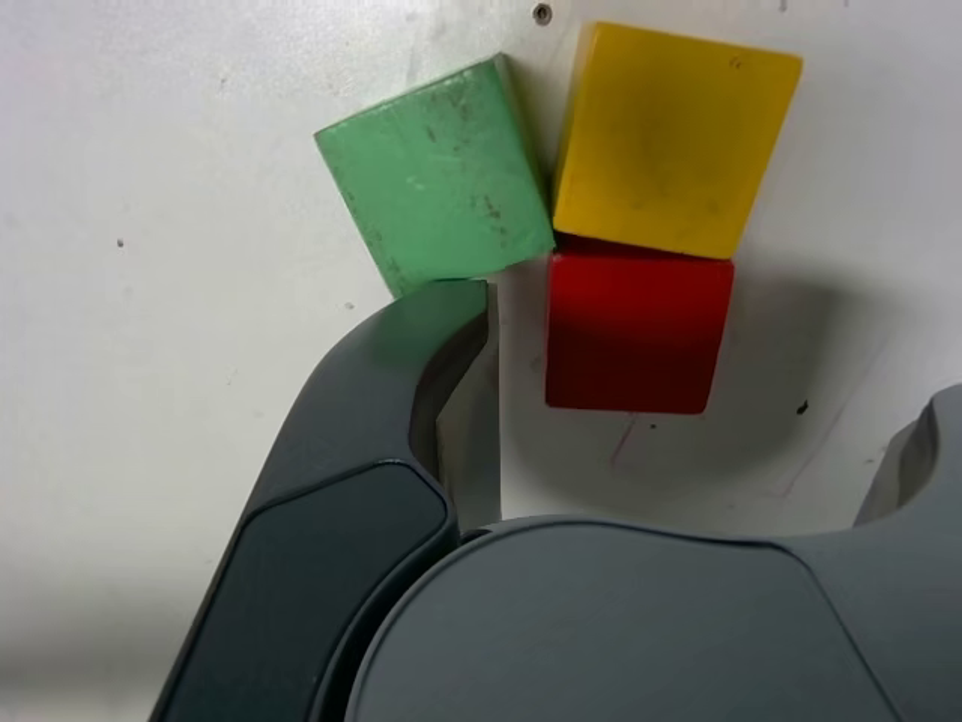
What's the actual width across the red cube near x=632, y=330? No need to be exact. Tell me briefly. Width-wise, the red cube near x=632, y=330 comes in at 4 cm.
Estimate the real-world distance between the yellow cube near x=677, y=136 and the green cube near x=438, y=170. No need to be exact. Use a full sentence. The vector from the yellow cube near x=677, y=136 to the green cube near x=438, y=170 has a length of 5 cm.
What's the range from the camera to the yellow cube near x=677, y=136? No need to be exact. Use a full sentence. Looking through the camera, the yellow cube near x=677, y=136 is about 12 cm away.
